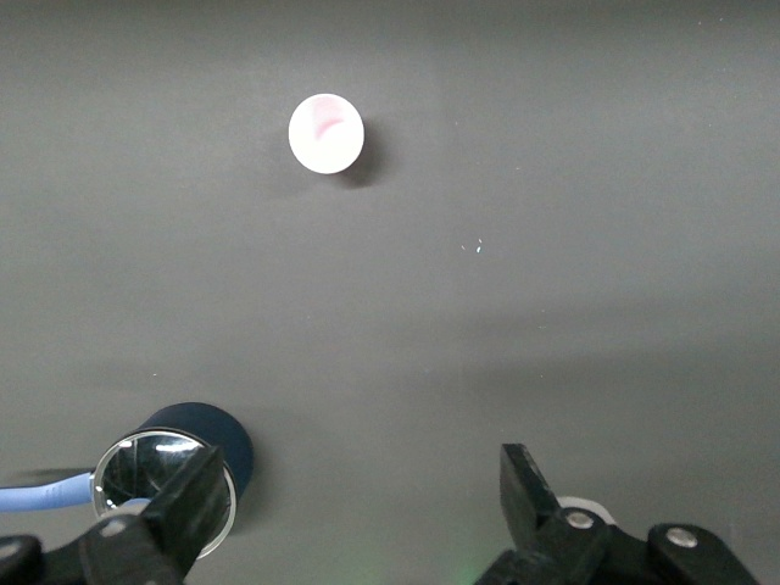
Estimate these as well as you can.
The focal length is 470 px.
Query: What translation of the gripper, in its own frame, lands the fingertips on the cup near <324, 132>? Answer in millimetres. No need to be exact.
Result: It needs 64mm to the left, 208mm up and 356mm forward.
